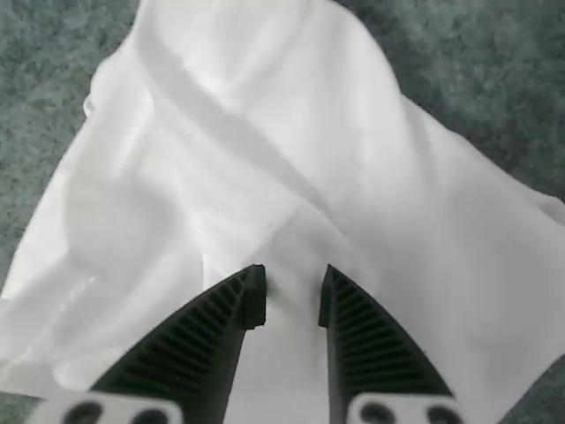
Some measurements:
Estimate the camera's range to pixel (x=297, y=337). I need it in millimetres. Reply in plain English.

Relative to the camera, pixel (x=297, y=337) sits at a depth of 139 millimeters.

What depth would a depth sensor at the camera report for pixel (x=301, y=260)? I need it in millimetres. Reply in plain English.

The depth of pixel (x=301, y=260) is 133 millimeters.

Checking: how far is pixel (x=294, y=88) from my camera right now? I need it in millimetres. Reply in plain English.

Seen from the camera, pixel (x=294, y=88) lies at a depth of 127 millimeters.

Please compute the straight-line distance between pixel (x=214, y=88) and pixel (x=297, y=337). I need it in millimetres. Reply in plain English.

Straight-line distance, pixel (x=214, y=88) to pixel (x=297, y=337): 88 millimeters.

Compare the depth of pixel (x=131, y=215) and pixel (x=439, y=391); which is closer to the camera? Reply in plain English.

In this photo, of pixel (x=131, y=215) and pixel (x=439, y=391), the one closer to the camera is pixel (x=439, y=391).

